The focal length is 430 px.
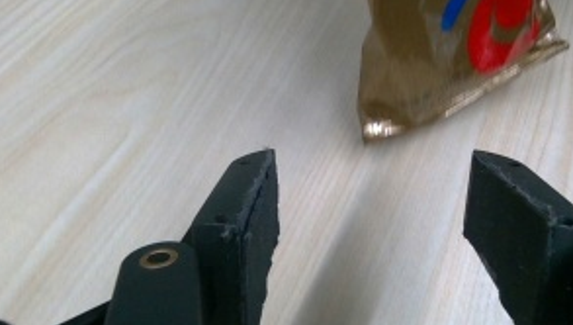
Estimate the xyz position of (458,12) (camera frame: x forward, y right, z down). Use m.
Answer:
(0.136, 0.058, -0.050)

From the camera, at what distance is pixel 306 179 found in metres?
0.16

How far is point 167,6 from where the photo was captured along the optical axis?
20.2cm

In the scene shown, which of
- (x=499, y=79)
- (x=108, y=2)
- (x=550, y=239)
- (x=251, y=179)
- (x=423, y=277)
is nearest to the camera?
(x=550, y=239)

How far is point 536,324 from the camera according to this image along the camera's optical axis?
0.07m

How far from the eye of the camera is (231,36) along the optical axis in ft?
0.64

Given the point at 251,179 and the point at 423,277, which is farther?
the point at 423,277

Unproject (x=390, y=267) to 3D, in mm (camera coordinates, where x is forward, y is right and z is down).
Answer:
(145, 36, 37)

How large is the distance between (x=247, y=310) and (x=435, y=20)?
0.365 ft

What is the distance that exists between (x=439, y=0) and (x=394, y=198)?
0.07 meters

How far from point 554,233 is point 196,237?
59mm

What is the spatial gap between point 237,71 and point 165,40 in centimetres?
3.6

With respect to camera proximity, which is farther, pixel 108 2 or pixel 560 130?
pixel 108 2

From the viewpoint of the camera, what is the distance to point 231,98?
7.02 inches

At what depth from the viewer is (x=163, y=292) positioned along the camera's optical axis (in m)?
0.06

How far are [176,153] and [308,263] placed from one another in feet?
0.21

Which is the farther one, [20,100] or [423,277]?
[20,100]

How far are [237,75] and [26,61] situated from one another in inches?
3.40

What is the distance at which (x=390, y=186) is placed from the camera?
159 mm

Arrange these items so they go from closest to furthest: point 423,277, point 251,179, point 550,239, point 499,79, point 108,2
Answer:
point 550,239 < point 251,179 < point 423,277 < point 499,79 < point 108,2

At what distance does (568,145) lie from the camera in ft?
0.55

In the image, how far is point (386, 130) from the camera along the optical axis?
0.17m

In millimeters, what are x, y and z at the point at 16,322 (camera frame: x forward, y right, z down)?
(140, -82, 49)
